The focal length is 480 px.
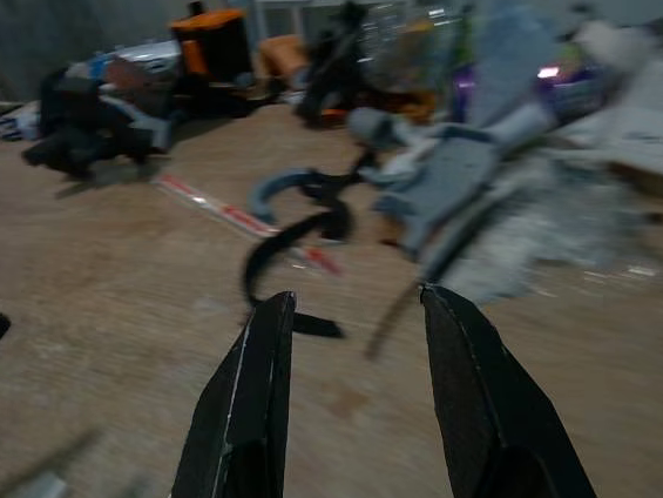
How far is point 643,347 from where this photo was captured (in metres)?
0.197

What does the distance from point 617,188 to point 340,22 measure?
263mm

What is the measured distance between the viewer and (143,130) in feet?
1.345

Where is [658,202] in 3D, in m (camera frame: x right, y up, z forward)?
(0.193, 0.027, 0.282)

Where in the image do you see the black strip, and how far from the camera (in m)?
[288,241], 0.292 m

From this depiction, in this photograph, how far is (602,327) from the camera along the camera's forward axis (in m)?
0.210

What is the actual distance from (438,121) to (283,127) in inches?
6.69

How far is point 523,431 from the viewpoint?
0.222 feet

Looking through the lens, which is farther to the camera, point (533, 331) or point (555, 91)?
point (555, 91)

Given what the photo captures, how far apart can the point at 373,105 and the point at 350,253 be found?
16.4 cm

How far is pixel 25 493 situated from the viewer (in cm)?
18.0

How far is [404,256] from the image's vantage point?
277 mm

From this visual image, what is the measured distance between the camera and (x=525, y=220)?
0.259m

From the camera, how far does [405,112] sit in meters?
0.388

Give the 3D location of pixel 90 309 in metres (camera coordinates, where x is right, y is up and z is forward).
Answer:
(-0.143, -0.036, 0.280)

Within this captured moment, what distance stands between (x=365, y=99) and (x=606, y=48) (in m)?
0.182

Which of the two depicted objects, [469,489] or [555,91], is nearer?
[469,489]

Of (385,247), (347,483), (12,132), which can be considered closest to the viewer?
(347,483)
